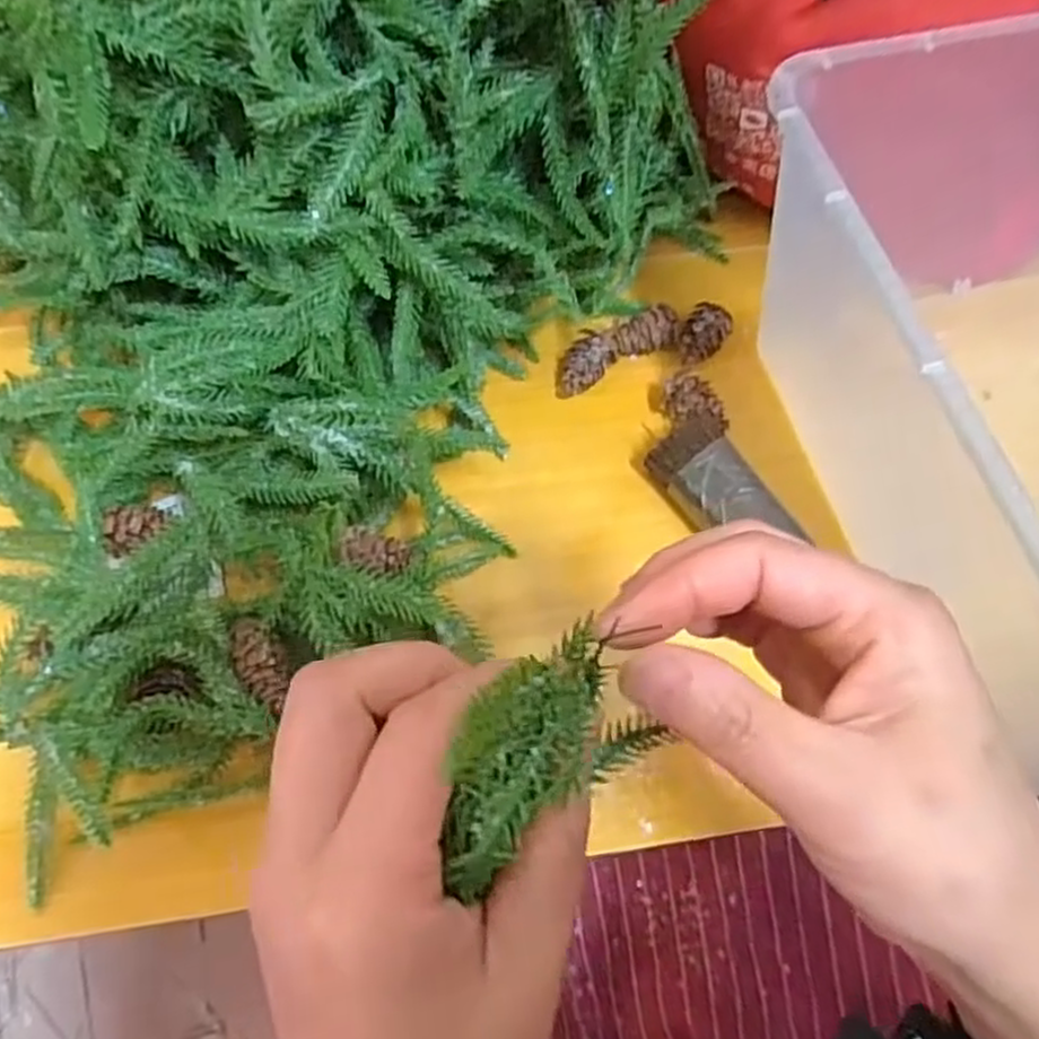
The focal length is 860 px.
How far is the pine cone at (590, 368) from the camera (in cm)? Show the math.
Endpoints: (611, 338), (555, 394)
Physical size ~ 3.9 cm
Apparent size = sqrt((611 - 555)**2 + (394 - 338)**2) = 79 px
Depth = focal length * physical size / apparent size = 860 * 3.9 / 79 = 42.5 cm
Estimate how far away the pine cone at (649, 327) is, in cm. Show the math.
Endpoints: (610, 330), (678, 330)
Physical size ~ 3.4 cm
Apparent size = 678 - 610 = 68 px
Depth = focal length * physical size / apparent size = 860 * 3.4 / 68 = 43.0 cm
